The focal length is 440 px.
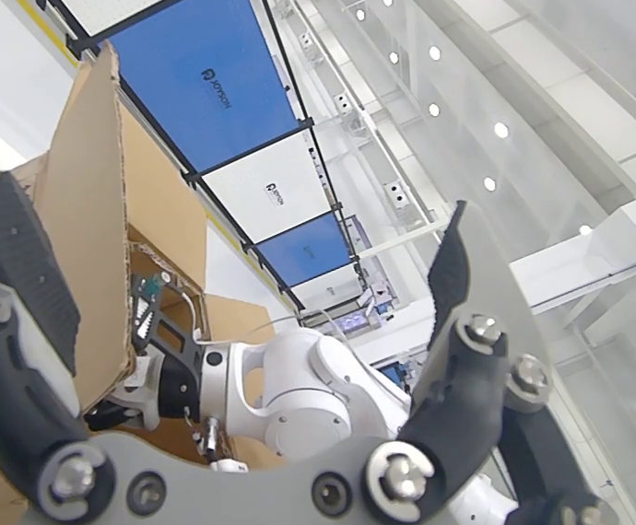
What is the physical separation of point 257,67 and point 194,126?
63.0 centimetres

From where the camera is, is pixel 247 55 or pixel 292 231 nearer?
pixel 247 55

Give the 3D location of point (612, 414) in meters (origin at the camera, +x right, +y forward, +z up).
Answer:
(5.249, 9.117, -2.687)

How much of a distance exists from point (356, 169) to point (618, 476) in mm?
7258

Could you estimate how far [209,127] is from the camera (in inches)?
119.31

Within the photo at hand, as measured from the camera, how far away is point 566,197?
8380mm

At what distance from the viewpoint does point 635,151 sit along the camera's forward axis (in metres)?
7.274

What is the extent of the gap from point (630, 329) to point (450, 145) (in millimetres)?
4755

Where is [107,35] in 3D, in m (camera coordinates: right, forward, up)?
(-1.164, 2.144, 1.265)

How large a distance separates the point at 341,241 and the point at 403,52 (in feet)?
23.841

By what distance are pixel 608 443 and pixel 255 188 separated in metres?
8.507

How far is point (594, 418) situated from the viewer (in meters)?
9.108

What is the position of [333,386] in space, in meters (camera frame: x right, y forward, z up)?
(0.012, 0.420, -0.108)

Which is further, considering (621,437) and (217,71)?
(621,437)

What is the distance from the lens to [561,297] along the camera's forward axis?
7.425 metres

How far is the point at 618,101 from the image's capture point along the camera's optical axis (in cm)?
760.9

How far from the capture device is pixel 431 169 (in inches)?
400.71

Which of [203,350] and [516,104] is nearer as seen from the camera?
[203,350]

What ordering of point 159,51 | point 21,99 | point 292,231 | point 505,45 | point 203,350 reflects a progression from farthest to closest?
point 505,45 → point 292,231 → point 159,51 → point 21,99 → point 203,350

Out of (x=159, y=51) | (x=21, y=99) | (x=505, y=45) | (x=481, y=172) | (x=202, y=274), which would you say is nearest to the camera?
(x=202, y=274)

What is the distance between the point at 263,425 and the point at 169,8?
2459 millimetres

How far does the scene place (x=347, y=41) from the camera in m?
10.505

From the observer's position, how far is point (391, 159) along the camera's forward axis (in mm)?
10045
